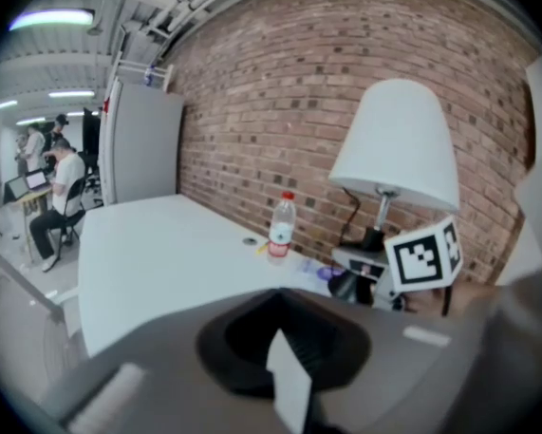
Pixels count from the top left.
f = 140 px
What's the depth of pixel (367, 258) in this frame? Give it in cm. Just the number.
18.1
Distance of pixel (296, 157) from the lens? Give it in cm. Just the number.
57.5
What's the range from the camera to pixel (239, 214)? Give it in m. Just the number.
0.831
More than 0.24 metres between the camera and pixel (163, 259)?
Yes.
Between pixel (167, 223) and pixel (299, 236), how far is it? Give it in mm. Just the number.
591
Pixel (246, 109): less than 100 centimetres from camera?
Yes.
